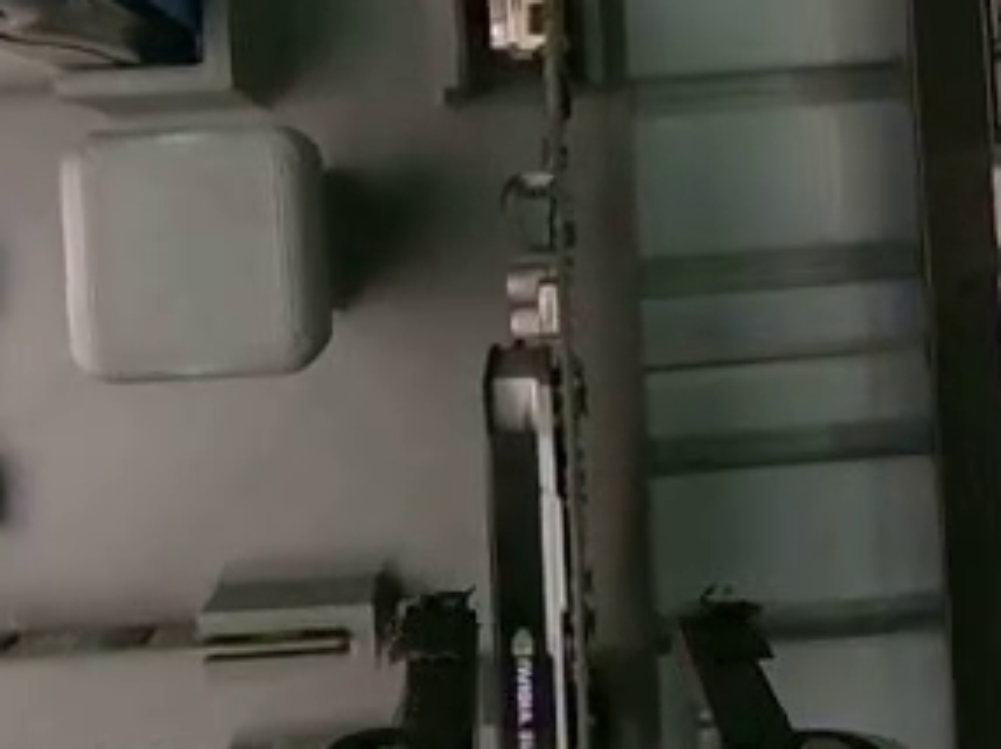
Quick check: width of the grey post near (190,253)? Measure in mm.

29

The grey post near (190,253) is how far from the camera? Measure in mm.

156

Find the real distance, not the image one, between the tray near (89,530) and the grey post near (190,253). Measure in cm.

16.3

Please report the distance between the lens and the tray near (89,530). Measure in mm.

298

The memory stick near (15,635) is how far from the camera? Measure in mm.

294

